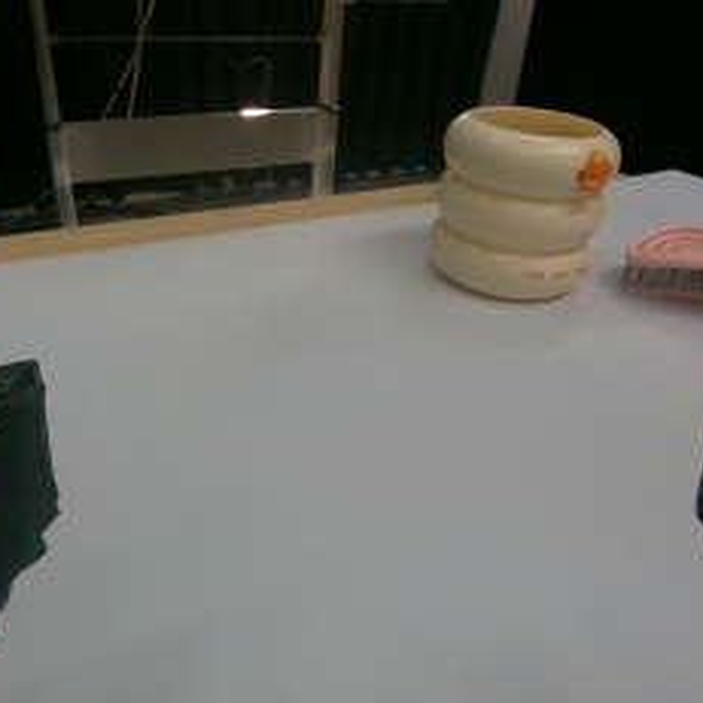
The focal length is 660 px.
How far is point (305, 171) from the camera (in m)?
2.284
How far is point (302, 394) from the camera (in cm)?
31.7
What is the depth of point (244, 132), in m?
1.805
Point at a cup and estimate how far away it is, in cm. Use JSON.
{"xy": [531, 156], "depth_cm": 36.3}
